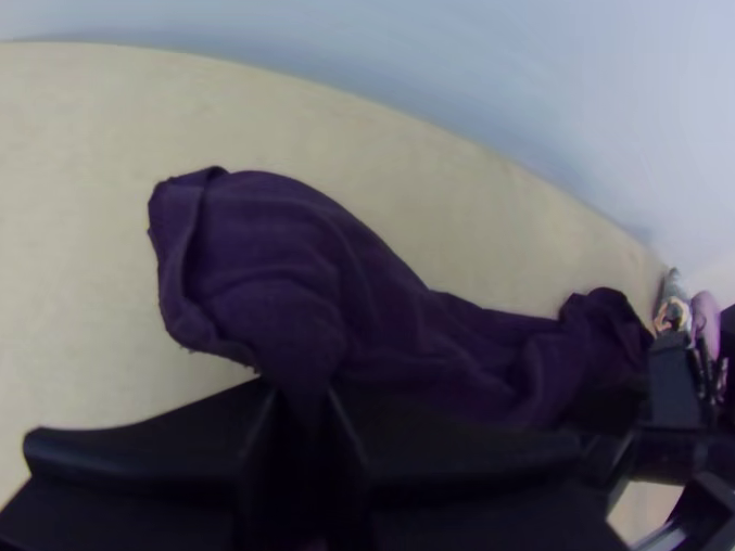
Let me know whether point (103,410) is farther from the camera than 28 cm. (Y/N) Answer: N
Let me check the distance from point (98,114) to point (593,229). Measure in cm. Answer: about 55.6 cm
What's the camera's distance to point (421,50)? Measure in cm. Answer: about 30.3 cm
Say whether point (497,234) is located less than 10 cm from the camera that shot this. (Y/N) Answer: N
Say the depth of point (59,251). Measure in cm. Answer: about 17.5 cm
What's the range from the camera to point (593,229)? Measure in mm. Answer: about 435 mm
